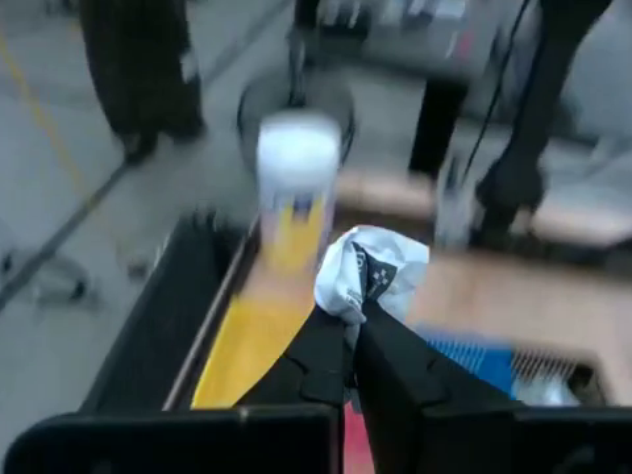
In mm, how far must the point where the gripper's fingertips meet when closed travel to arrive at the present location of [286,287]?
531

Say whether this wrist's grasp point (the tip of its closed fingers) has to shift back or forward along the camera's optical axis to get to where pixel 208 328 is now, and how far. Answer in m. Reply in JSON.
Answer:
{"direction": "forward", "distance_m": 0.457}

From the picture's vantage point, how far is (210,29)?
3.838 m

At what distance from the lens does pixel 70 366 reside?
4.657 ft

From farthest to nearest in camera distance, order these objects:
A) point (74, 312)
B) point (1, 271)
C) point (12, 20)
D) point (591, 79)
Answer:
1. point (12, 20)
2. point (1, 271)
3. point (74, 312)
4. point (591, 79)

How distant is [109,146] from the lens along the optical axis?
7.914 feet

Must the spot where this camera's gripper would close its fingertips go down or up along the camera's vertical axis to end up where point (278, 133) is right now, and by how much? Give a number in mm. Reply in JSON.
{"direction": "up", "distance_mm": 154}

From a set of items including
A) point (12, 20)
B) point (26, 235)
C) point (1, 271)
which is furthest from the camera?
point (12, 20)

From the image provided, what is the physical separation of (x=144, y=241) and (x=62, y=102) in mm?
1557

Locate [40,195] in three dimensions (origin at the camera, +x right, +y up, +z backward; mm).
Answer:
(-1386, 208, -2085)

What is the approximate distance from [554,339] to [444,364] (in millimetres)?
621

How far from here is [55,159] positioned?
7.558 ft

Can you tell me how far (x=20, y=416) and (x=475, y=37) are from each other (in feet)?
5.518

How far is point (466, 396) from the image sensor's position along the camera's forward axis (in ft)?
0.197

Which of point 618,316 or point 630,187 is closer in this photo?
point 618,316

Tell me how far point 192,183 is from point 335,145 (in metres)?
1.781

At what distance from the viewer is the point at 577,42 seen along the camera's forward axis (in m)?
0.526

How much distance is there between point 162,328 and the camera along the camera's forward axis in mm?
859

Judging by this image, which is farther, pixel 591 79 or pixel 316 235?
pixel 591 79

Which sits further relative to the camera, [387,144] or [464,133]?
[387,144]

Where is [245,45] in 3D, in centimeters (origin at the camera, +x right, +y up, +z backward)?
(-60.0, 162.2, -359.5)

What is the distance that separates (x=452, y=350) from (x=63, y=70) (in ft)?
11.619

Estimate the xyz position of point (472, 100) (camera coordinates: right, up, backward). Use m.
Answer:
(0.329, 0.288, -0.910)

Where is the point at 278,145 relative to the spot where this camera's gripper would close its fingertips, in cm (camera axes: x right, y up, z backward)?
(-5.4, 13.5, -42.6)

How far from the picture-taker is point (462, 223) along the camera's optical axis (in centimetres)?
72.5

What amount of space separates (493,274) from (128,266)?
1527mm

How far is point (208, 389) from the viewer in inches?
18.55
